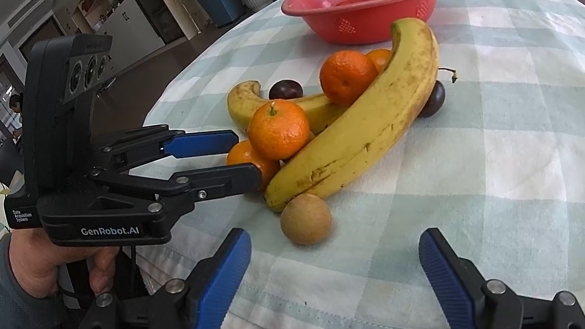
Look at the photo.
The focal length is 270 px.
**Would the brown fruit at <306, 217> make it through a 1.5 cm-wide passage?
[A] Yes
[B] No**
[B]

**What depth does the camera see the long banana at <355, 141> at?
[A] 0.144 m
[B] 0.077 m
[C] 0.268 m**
[A]

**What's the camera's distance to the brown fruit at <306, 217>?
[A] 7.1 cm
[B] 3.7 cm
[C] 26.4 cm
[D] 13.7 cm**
[D]

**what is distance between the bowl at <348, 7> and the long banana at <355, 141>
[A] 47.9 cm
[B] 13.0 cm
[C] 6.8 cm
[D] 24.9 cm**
[B]

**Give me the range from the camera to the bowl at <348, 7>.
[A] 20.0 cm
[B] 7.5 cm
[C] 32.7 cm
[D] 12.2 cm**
[A]

